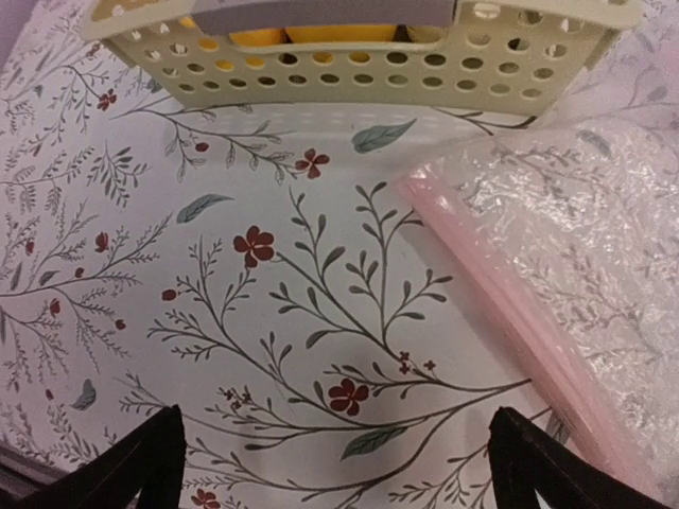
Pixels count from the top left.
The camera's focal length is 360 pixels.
Q: What is the distance between the camera and point [68, 332]? Report lengths in millimeters. A rough figure will do. Return JSON.
A: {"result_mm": 172}
Q: Can you tell how far point [338, 428] is from the camera? Report lengths in millimeters. A rough figure will do. Return JSON.
A: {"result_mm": 139}
Q: How far does the camera sit from point [167, 228]? Report lengths in millimeters. A rough figure will do. Return JSON.
A: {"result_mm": 171}
Q: point [545, 200] further than 200 mm from cam
Return JSON.
A: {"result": false}
Q: which of point [596, 56] and point [573, 326] does the camera see from farther away
Return JSON.
A: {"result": "point [573, 326]"}
Q: How far apart are point [596, 56] and point [338, 428] in real space, point to point? Report lengths in millimeters. A rough figure will do. Return JSON.
A: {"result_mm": 177}
Q: So how far away from us is point [542, 475] in this picture? Report lengths in millimeters. A rough figure will do. Return JSON.
A: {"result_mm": 62}
Q: How distant is point [167, 228] from point [542, 475]? Report lengths in millimeters. A rough figure will do. Return JSON.
A: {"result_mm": 183}
